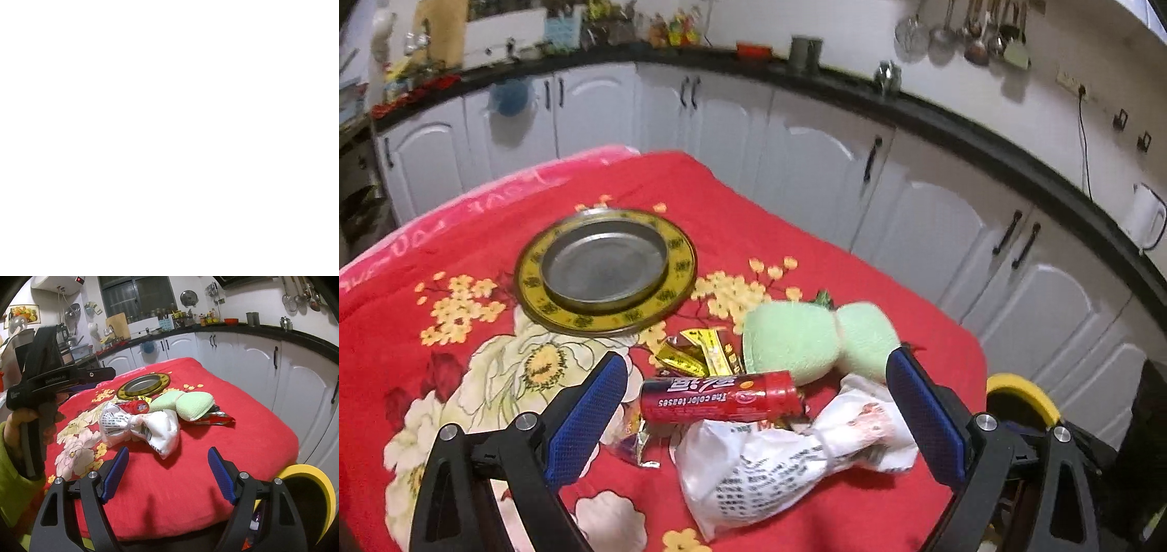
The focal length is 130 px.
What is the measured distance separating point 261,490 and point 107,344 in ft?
6.939

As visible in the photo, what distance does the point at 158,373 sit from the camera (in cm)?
50.2

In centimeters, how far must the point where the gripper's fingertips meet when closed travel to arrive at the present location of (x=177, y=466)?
7.1

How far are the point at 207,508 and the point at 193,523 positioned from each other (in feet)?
0.092

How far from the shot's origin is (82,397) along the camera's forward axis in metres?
0.535

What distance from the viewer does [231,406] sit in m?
0.263

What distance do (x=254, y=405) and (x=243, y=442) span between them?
0.370 ft

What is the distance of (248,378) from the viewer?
31.23 inches

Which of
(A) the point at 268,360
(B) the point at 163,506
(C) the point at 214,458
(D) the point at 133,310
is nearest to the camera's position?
(C) the point at 214,458

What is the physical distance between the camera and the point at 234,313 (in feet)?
3.574

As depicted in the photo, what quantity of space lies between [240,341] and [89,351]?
1580mm

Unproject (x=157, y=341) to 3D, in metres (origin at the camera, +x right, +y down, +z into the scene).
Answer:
(-0.133, -0.882, 1.376)

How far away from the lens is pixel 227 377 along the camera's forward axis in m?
1.092

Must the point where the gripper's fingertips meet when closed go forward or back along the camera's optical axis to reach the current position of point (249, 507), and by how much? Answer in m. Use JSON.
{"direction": "back", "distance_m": 0.083}

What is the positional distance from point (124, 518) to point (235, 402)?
313 millimetres

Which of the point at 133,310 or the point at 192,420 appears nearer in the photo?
the point at 192,420

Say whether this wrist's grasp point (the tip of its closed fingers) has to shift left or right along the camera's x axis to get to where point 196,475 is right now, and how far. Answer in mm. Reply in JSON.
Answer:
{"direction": "right", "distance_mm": 38}

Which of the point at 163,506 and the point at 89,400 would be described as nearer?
the point at 163,506

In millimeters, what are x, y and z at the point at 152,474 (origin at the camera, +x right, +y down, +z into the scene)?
(-25, 90, 182)

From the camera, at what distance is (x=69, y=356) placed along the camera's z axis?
0.772 m

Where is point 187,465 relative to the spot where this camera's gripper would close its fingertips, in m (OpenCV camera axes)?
(0.027, 0.038, 0.054)

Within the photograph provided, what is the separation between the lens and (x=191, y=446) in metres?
0.212

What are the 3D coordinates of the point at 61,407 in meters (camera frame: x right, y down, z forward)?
(-0.586, -0.044, 0.534)

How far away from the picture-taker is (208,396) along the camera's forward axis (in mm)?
237

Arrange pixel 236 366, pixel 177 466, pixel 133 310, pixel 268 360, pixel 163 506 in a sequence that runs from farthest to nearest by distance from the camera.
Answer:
pixel 133 310
pixel 236 366
pixel 268 360
pixel 177 466
pixel 163 506

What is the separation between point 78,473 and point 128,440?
0.434ft

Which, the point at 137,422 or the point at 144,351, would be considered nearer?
the point at 137,422
